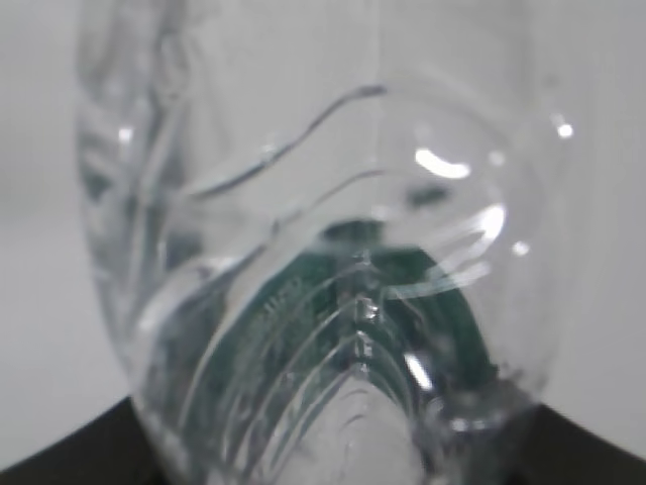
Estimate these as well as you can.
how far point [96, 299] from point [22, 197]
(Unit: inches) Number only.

4.3

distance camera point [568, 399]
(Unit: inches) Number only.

14.8

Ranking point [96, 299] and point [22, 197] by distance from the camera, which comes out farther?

point [96, 299]

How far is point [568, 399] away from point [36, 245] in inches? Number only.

15.4

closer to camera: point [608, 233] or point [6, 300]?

point [6, 300]

